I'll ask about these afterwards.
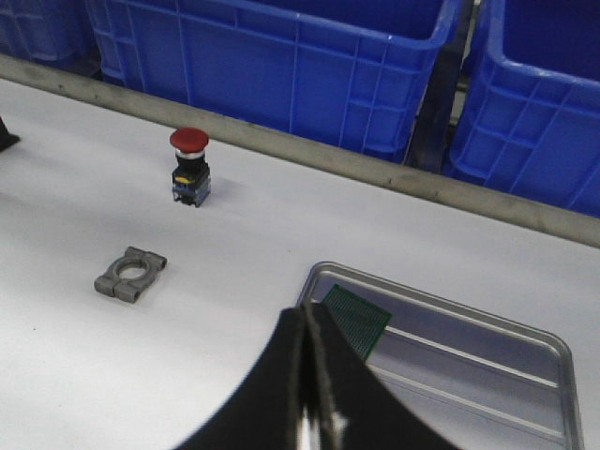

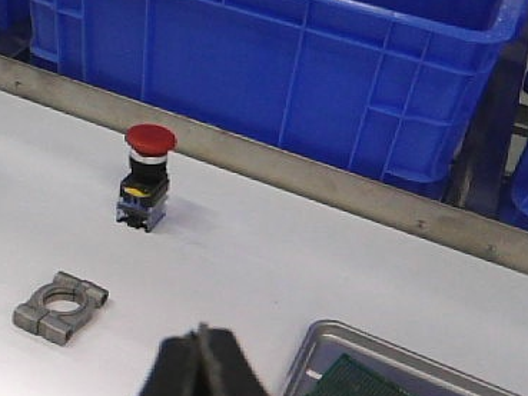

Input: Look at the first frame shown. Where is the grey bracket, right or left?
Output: left
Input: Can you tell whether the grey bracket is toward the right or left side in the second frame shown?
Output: left
